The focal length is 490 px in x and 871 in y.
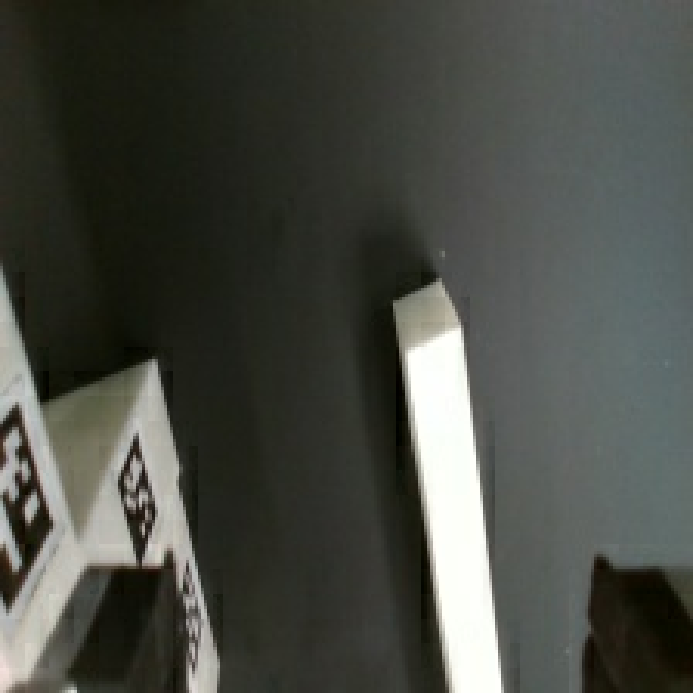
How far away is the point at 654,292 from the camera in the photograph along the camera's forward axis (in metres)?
0.209

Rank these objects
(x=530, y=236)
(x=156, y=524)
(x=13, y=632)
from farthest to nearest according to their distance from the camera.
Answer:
(x=530, y=236), (x=156, y=524), (x=13, y=632)

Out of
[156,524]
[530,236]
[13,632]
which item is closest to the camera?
[13,632]

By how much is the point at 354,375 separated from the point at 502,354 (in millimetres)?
64

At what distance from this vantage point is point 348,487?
8.55 inches

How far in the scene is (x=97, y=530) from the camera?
0.464 ft

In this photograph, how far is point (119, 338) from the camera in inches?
7.66

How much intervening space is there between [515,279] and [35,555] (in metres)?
0.172

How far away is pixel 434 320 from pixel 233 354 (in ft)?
0.268

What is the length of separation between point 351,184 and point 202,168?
5.6cm

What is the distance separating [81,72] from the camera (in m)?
0.173

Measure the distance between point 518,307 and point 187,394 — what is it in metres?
0.139

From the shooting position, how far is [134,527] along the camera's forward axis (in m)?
0.163

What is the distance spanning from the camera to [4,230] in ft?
0.600

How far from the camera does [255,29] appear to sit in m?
0.175

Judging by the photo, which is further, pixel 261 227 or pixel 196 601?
pixel 196 601

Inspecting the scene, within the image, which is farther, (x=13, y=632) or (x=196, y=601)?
(x=196, y=601)

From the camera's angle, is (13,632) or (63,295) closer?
(13,632)

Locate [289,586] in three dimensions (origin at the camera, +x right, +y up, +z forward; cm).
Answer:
(-2.9, -6.4, 22.6)

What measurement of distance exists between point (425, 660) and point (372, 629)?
0.029m

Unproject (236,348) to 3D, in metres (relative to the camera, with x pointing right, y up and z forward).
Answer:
(-0.047, -0.002, 0.199)

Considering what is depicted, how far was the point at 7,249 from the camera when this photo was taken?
0.184m

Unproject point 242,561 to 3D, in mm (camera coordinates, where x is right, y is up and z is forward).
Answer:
(-49, -56, 221)
